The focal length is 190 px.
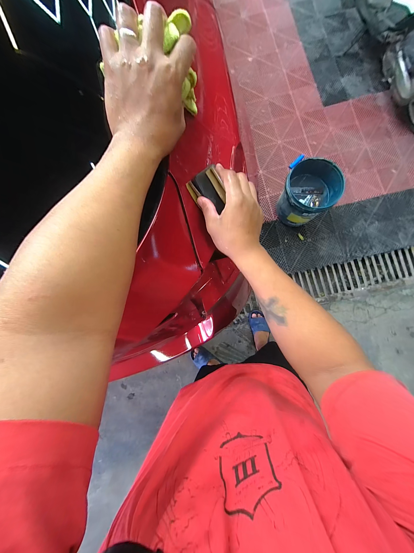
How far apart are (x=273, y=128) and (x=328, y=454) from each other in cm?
193.1

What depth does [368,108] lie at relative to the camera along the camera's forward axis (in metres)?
1.746

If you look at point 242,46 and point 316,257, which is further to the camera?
point 242,46

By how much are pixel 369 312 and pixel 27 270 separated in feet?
5.716

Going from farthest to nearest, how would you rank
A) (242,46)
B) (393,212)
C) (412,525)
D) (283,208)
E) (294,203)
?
1. (242,46)
2. (393,212)
3. (283,208)
4. (294,203)
5. (412,525)

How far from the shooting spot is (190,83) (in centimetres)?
26.8

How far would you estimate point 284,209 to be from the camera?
4.188 feet

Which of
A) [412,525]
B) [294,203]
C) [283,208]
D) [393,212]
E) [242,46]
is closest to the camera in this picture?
[412,525]

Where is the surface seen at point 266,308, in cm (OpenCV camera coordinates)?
(9.8, 5.2, 31.0)

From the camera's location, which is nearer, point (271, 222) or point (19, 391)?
point (19, 391)

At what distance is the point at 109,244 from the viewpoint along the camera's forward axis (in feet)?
0.564

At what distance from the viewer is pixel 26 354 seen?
11.9 centimetres

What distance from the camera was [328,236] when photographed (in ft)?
4.579

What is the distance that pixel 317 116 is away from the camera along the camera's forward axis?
1.530m

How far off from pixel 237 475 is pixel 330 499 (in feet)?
0.296

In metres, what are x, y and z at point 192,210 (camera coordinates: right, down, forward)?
(-0.026, -0.122, 0.351)

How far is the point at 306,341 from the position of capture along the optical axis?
10.69 inches

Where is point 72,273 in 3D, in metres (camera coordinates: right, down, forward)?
(-0.103, -0.002, 0.145)

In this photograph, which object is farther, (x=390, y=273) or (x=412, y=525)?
(x=390, y=273)

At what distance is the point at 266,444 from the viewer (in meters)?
0.225

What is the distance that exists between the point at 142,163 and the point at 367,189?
1850 mm

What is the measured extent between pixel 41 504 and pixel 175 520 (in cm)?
12.9
